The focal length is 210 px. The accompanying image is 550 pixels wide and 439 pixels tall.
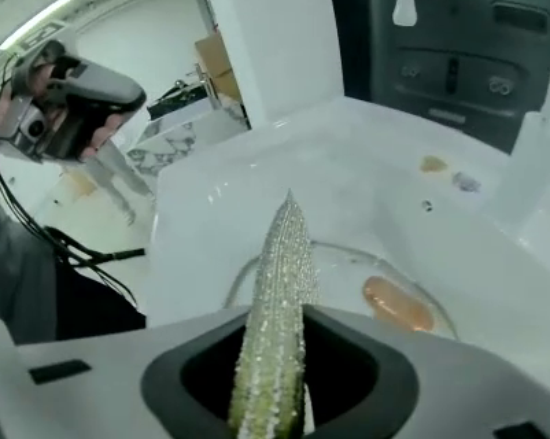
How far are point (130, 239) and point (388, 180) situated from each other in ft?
6.356

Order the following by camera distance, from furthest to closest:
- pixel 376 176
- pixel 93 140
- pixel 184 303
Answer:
pixel 376 176 → pixel 184 303 → pixel 93 140

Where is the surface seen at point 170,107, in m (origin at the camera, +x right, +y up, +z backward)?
(-0.776, 0.811, -1.308)

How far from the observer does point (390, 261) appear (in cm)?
32.5

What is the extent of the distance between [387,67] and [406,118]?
316 millimetres

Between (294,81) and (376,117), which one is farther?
(294,81)

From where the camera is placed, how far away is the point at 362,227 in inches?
13.79

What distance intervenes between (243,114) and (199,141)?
0.651 feet

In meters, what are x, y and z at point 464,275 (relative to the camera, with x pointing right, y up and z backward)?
(0.253, -0.079, -0.215)

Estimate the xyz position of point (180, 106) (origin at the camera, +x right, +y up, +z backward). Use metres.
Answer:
(-0.704, 0.822, -1.320)

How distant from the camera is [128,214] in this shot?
1.622 m

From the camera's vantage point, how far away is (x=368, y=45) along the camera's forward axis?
516 mm

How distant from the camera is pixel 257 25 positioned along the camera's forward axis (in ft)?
1.100

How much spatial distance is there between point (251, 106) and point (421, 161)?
477mm

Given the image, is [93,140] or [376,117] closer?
[93,140]

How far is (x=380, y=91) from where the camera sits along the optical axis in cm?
53.9

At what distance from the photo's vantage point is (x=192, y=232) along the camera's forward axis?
12.70 inches

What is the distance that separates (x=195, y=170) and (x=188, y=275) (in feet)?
0.740

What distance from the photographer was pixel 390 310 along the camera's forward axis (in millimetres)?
162

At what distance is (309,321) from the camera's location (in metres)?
0.084

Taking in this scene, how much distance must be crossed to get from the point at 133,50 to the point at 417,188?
3.681 meters

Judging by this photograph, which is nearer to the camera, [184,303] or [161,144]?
[184,303]

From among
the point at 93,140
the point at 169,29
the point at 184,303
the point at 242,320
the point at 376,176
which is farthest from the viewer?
the point at 169,29
